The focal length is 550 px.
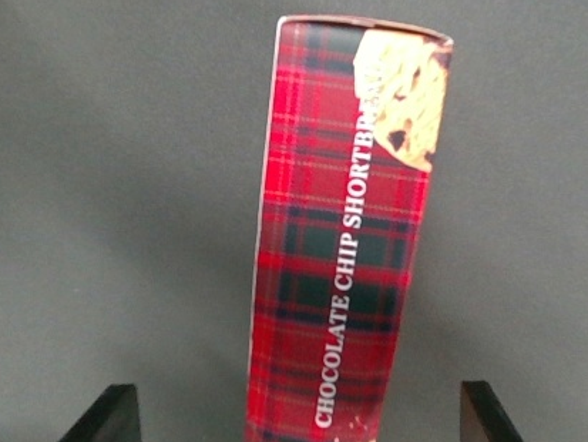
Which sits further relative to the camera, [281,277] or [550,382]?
[550,382]

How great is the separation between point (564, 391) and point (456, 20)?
16.1 cm

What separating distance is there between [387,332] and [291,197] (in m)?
0.042

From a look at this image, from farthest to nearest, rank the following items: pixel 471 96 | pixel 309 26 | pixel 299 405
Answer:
pixel 471 96 > pixel 299 405 > pixel 309 26

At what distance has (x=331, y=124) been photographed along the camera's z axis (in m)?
0.127

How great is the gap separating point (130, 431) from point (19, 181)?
0.126 m

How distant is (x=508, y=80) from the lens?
7.81 inches

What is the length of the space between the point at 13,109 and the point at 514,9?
19.3cm

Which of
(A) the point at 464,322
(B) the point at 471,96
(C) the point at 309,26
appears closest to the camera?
(C) the point at 309,26

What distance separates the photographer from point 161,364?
245 mm

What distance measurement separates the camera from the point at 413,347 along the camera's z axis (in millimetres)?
231

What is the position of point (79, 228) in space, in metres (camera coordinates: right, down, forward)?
(-0.087, 0.003, 0.232)

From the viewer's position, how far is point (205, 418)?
25.1cm

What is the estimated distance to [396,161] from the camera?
0.417 ft

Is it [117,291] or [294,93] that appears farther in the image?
[117,291]

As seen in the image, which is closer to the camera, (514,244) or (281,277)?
(281,277)

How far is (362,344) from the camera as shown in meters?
0.139

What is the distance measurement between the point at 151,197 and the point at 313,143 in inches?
4.52

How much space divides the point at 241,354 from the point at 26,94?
0.134 m

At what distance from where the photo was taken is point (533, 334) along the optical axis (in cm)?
22.5

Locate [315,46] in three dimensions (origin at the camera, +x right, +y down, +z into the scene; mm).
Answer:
(5, -39, 123)

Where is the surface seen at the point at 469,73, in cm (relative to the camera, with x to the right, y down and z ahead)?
(6.5, -5.5, 19.9)

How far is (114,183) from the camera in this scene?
0.738 feet
